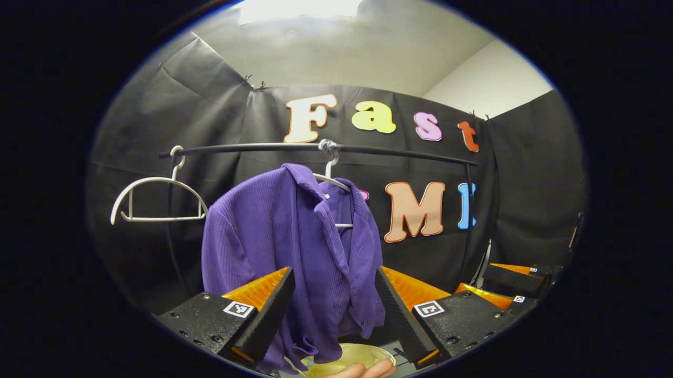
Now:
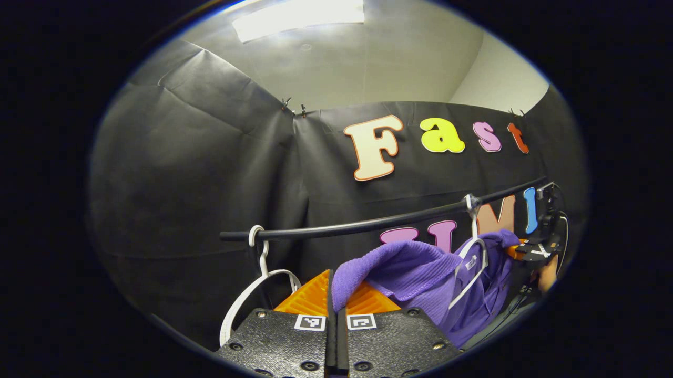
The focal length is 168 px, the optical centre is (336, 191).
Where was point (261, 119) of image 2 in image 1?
[219, 89]
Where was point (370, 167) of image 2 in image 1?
[298, 133]
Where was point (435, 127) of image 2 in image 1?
[370, 109]
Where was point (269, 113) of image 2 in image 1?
[229, 85]
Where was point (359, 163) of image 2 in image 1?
[290, 129]
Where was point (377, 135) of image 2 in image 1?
[312, 109]
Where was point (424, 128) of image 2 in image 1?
[359, 108]
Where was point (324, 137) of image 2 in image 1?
[270, 107]
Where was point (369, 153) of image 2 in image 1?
[301, 122]
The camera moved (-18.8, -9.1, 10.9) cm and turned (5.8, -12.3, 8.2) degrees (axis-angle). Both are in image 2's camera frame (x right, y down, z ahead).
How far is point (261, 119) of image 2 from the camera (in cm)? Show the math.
In image 1: (219, 89)
Lens distortion: too large to triangulate
Depth ≈ 50.9 cm
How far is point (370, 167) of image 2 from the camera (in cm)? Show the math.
In image 1: (298, 133)
Lens distortion: too large to triangulate
Depth ≈ 64.1 cm
